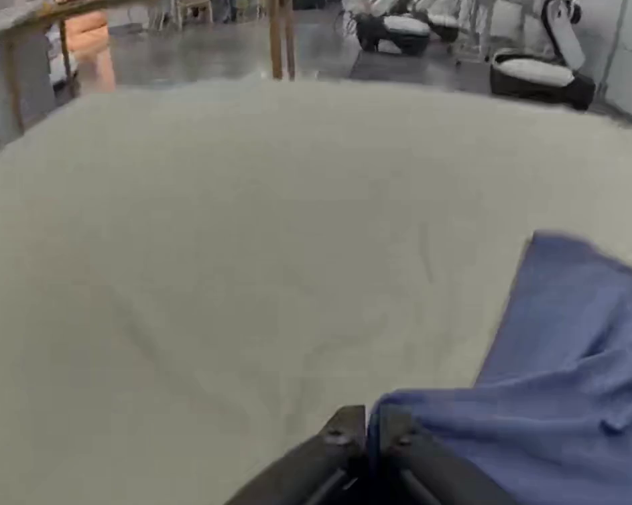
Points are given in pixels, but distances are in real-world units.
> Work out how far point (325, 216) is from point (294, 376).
206 mm
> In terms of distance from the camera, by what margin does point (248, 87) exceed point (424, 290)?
525 mm
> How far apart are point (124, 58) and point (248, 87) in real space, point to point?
4432 mm
